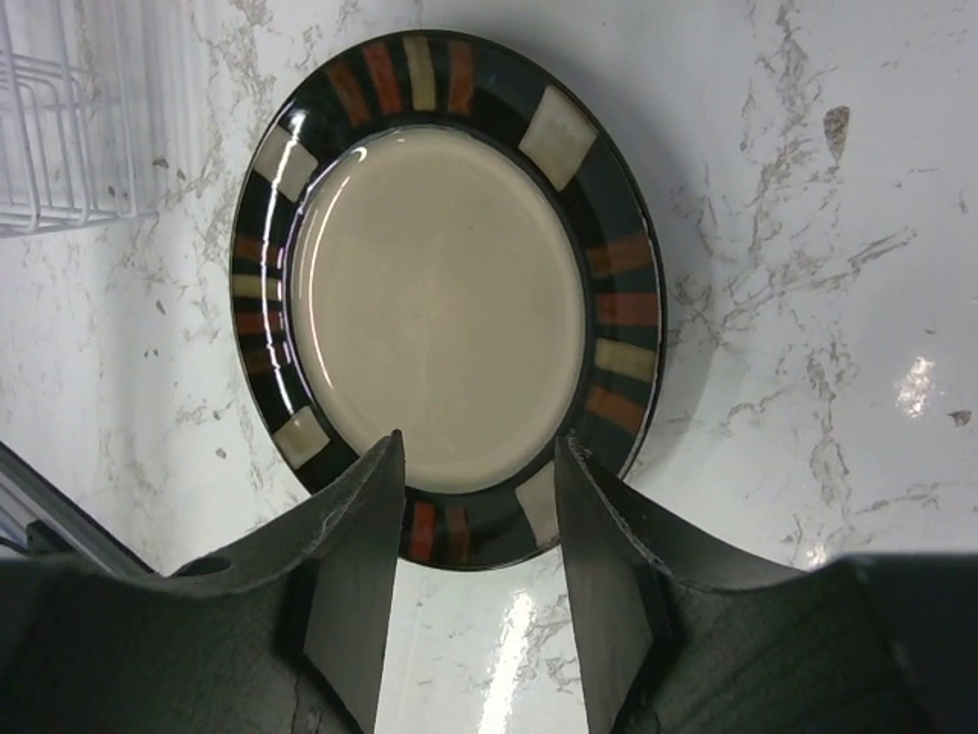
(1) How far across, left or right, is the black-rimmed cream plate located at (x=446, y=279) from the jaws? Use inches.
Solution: Best guess: 0.6 in left.
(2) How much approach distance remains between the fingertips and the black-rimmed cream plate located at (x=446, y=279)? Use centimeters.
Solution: 11.5 cm ahead.
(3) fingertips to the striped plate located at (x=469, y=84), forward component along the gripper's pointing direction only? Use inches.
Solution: Looks like 5.6 in.
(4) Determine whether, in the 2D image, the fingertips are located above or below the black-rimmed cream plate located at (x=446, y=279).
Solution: In the 2D image, the fingertips are below the black-rimmed cream plate located at (x=446, y=279).
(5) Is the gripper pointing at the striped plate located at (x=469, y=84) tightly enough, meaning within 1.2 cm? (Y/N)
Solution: N.
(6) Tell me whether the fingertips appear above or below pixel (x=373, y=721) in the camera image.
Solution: In the camera image, the fingertips are above pixel (x=373, y=721).
